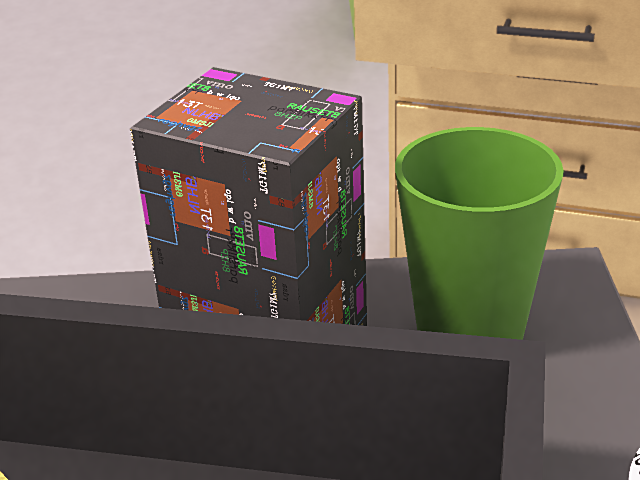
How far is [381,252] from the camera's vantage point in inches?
78.36

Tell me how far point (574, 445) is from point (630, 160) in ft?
4.339

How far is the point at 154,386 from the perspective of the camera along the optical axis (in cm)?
41.7

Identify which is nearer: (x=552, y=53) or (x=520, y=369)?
(x=520, y=369)

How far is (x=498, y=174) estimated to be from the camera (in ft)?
1.602

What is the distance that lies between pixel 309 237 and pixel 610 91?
1.321 m

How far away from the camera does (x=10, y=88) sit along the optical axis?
2.661m

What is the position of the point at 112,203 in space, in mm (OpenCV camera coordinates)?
(-434, -76, 2179)

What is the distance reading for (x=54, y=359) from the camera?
42.0 cm

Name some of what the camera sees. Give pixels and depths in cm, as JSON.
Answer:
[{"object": "cup", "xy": [471, 245], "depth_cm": 43.7}]

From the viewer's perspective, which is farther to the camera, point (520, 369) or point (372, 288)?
point (372, 288)

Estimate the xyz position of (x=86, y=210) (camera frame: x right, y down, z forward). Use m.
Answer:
(-0.484, -0.061, 2.161)

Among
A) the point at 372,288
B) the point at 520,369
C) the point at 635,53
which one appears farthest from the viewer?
the point at 635,53

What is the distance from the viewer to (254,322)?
40.0cm

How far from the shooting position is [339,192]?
431mm

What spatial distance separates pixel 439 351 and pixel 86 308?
0.459ft

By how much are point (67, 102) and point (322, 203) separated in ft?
7.463

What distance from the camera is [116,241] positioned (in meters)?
2.060
